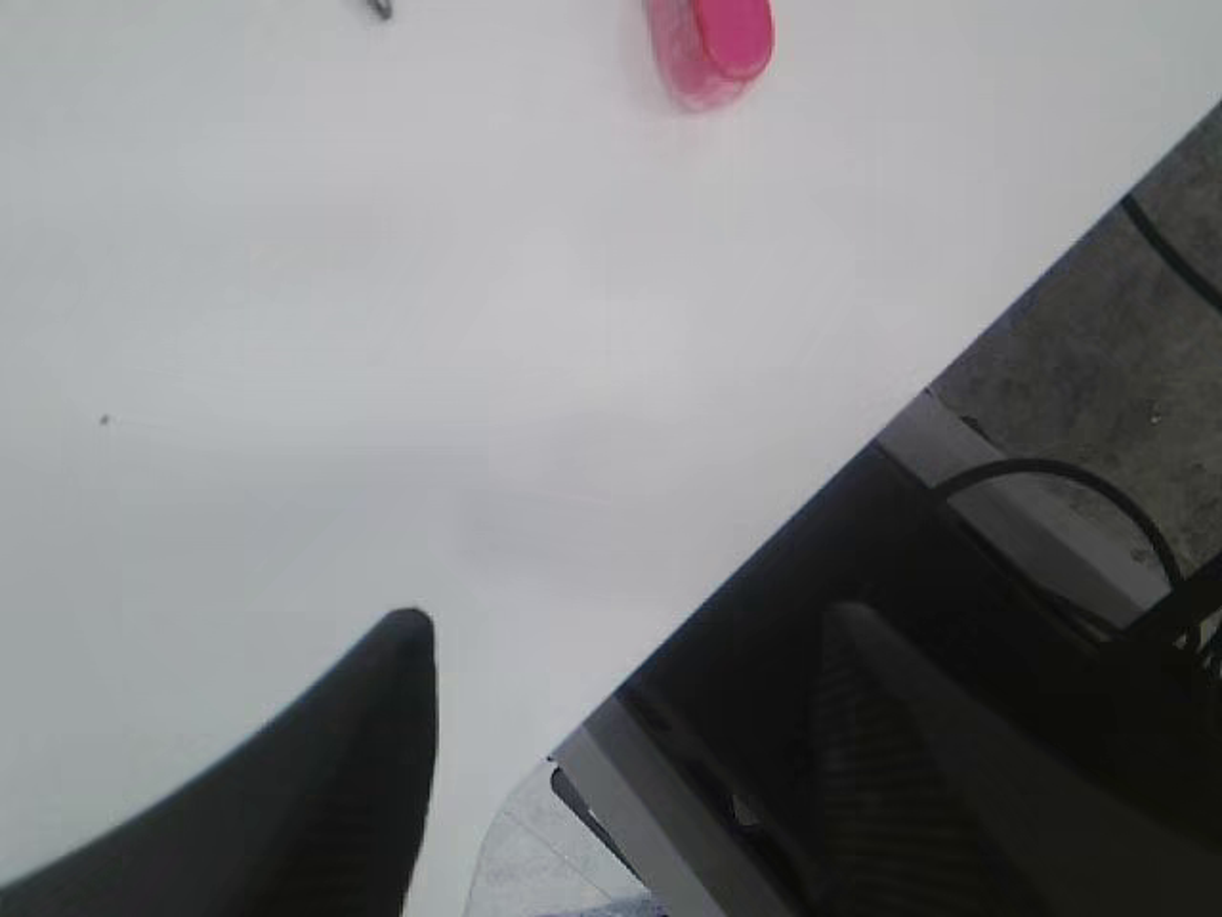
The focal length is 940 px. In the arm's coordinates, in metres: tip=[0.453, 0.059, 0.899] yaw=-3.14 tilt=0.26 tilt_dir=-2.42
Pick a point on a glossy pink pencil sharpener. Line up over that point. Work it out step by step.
Glossy pink pencil sharpener: at (711, 42)
Spot straight below the gripper: (525, 444)
Gap right in the picture ~ 0.040 m
Gap up in the picture ~ 0.098 m
Picture right, in the arm's axes = (cos(yaw), sin(yaw)) = (cos(-3.14), sin(-3.14)) = (-1.000, -0.002)
Picture up, in the arm's axes = (-sin(yaw), cos(yaw)) = (0.002, -1.000)
Move = gap right * picture right + gap up * picture up = 0.040 * (-1.000, -0.002) + 0.098 * (0.002, -1.000) = (-0.040, -0.098) m
Target = tip + move = (0.453, 0.059) + (-0.040, -0.098) = (0.413, -0.039) m
Length of the move = sqrt((-0.040)**2 + (-0.098)**2) = 0.106 m
Already lined up (within 0.02 m)? 0.106 >= 0.02, so no
